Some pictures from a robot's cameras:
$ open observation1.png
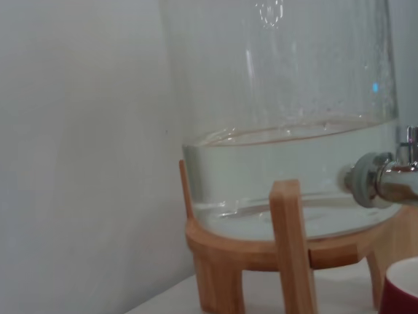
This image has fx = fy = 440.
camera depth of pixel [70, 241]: 15.0 inches
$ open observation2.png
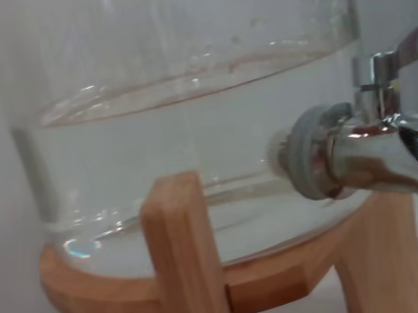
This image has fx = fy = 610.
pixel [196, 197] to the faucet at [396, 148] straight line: 2.5 inches
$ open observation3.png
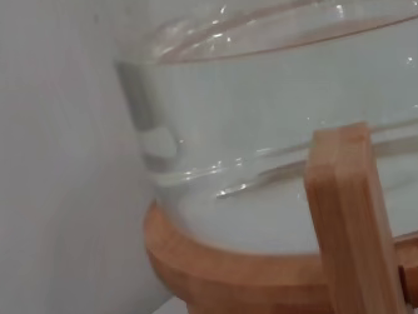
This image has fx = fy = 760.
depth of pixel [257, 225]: 8.8 inches
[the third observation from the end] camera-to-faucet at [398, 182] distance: 9.6 inches
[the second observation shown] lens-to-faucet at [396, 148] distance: 7.6 inches
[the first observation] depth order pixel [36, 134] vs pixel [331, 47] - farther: Pixel [36, 134]
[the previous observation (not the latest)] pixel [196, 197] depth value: 7.2 inches
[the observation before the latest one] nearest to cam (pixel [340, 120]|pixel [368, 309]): Pixel [340, 120]
